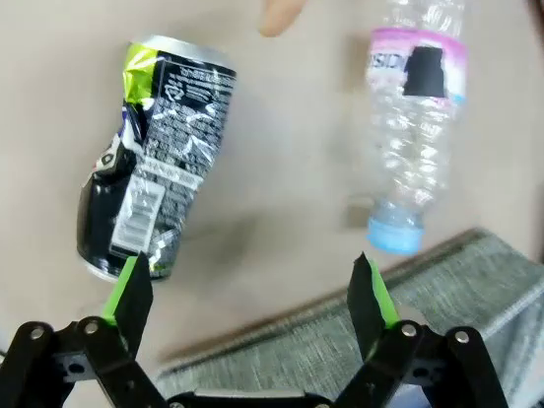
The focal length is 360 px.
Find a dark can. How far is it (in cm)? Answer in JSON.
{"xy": [146, 178], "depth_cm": 15.1}
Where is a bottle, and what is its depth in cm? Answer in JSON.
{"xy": [418, 57], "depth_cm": 15.0}
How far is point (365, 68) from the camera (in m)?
0.195
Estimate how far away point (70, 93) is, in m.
0.180
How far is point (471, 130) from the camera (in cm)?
21.1
